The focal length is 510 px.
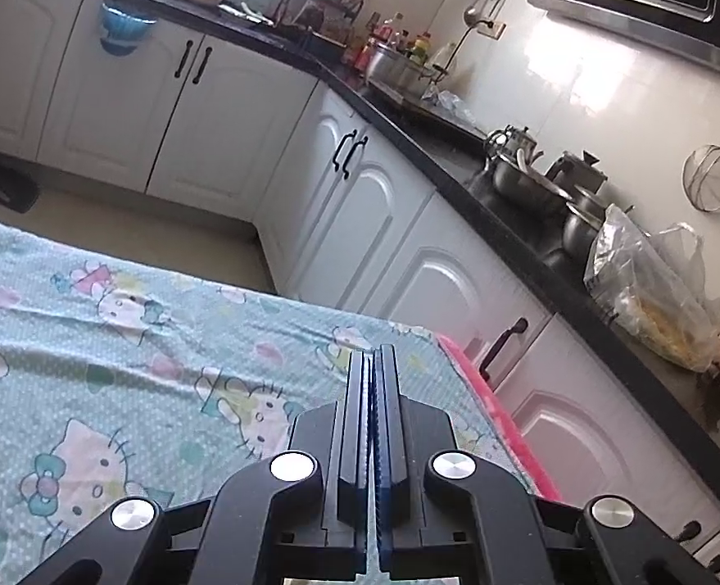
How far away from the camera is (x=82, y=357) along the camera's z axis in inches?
14.91

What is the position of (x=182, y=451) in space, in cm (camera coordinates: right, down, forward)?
(-13.9, 12.6, 36.7)

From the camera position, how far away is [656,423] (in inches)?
20.04

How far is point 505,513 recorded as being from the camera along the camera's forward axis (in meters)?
0.067

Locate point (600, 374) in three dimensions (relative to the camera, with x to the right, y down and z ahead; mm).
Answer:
(312, 112, 601)

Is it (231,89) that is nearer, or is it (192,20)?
(192,20)

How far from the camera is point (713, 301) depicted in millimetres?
610

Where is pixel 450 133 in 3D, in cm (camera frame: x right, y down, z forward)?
(24.4, -42.7, 130.1)

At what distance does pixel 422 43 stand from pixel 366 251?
45.31 inches

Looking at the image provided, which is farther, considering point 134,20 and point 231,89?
point 231,89

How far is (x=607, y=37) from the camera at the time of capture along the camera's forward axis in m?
1.271

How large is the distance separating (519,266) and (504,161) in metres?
0.300

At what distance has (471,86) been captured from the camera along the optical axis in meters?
1.783

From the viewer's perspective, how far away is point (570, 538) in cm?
6.8

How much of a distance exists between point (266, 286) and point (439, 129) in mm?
750

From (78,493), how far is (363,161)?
1.080 m

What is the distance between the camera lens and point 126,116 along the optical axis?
55.54 inches

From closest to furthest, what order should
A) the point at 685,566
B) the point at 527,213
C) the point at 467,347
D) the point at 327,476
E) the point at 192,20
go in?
the point at 685,566 < the point at 327,476 < the point at 467,347 < the point at 527,213 < the point at 192,20

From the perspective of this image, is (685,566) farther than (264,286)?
No

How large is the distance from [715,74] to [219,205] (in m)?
1.617

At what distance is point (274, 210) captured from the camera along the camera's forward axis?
1.659 m

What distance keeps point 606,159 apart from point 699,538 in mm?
1077

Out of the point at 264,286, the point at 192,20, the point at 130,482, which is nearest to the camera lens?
the point at 130,482
